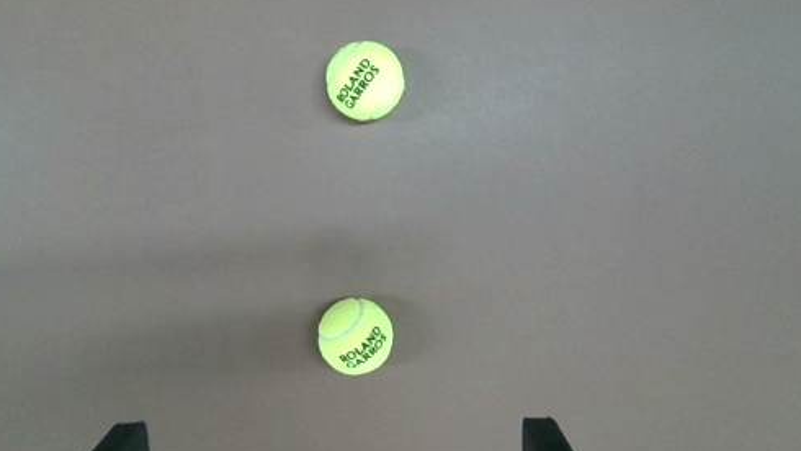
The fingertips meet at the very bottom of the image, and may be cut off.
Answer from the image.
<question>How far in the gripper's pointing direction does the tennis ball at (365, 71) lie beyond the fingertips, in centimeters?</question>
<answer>37.7</answer>
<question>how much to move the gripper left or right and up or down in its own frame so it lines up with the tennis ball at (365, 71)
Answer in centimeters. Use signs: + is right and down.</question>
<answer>[0.4, -12.4]</answer>
